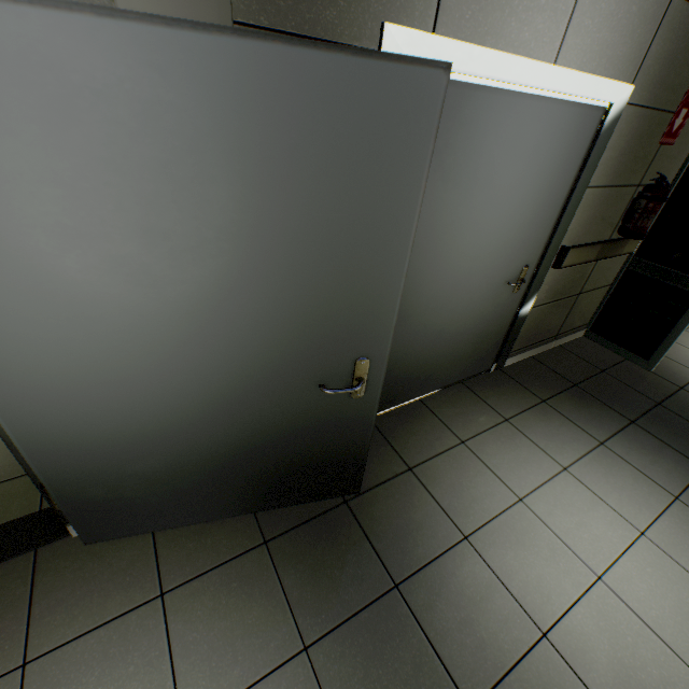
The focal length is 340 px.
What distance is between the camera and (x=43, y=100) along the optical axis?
767 millimetres

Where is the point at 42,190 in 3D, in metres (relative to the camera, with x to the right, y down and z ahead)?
(-0.75, -0.38, 0.86)

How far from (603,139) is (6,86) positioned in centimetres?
290

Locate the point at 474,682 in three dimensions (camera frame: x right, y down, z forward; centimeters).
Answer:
(55, 144, 147)

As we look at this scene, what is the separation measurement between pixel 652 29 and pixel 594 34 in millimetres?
535

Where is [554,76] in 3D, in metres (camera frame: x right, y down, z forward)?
(1.06, -1.34, 1.73)

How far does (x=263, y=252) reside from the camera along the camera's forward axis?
3.57ft

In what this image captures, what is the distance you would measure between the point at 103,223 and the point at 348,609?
186 cm

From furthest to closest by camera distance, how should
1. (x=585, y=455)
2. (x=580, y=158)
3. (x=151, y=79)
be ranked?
(x=585, y=455), (x=580, y=158), (x=151, y=79)

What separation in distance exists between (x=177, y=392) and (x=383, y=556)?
4.51 ft

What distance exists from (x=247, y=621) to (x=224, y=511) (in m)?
0.50

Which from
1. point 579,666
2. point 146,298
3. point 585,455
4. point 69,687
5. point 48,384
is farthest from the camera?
point 585,455

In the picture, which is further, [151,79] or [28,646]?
[28,646]

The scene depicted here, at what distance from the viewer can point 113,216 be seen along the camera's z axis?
0.93 metres

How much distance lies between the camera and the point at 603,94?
6.48 feet

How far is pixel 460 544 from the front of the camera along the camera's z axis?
1930 mm

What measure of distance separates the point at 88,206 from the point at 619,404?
389 centimetres

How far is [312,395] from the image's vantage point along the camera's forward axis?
151cm

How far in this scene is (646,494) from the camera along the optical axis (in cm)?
231

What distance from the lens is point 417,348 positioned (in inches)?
95.8

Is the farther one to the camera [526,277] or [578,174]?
[526,277]

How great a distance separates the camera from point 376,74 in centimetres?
89

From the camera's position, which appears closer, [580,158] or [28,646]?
[28,646]
